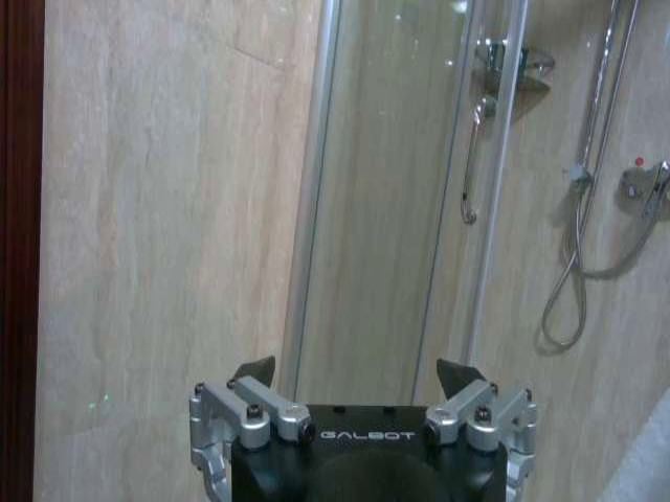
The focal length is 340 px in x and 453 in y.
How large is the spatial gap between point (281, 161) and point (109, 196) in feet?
1.145

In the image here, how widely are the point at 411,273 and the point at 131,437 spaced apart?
61.5cm

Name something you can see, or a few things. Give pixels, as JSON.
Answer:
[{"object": "glass shower door", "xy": [403, 209]}]

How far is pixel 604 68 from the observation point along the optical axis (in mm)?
1088

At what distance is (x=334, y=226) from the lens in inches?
31.96

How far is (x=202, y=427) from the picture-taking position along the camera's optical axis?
0.541 ft

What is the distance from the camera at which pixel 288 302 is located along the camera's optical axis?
868 millimetres

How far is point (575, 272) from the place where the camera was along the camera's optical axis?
1118mm

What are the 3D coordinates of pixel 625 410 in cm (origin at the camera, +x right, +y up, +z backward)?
(83.9, -34.8, -101.0)

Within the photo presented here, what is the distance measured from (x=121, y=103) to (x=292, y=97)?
0.348m

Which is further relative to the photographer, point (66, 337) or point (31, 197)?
point (66, 337)

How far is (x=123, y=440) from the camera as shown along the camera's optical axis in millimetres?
679

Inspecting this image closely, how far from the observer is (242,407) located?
0.146 meters

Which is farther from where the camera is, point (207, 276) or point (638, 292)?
point (638, 292)

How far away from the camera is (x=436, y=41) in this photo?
2.058 ft

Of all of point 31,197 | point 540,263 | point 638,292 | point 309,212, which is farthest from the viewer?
point 540,263

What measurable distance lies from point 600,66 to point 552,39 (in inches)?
7.03

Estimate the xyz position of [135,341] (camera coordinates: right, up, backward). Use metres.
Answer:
(-0.404, -0.129, -0.665)
